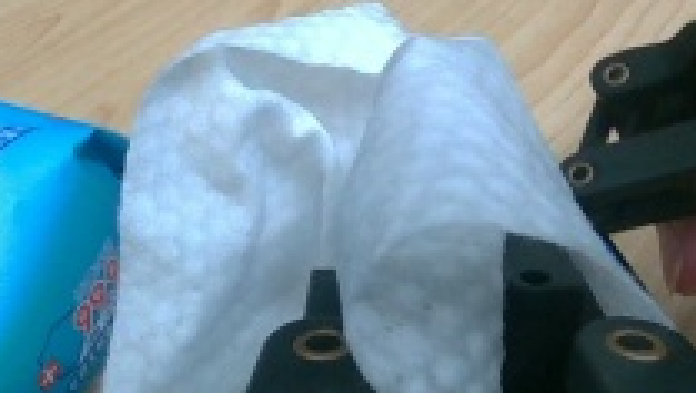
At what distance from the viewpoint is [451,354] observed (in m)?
0.076

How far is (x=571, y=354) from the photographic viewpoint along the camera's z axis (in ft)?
0.234

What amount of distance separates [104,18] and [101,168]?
156mm

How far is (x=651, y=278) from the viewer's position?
0.224 meters

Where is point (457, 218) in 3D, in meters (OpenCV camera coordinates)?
(0.012, 0.002, 0.076)

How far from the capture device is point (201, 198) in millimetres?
110

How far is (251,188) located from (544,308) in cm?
4.8

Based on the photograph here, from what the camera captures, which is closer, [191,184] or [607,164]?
[191,184]

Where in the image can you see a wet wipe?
(331, 171)

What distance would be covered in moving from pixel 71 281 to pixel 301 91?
9.3 cm

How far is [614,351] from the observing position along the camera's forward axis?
6.9cm

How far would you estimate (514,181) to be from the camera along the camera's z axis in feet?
0.270

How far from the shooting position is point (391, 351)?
0.241ft

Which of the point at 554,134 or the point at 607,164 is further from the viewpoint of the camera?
the point at 554,134

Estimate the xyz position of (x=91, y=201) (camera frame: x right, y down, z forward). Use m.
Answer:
(-0.060, 0.001, 0.172)

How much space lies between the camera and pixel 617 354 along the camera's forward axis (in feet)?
0.225

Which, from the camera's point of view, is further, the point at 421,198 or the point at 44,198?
the point at 44,198

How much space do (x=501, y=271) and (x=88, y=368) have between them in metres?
0.136
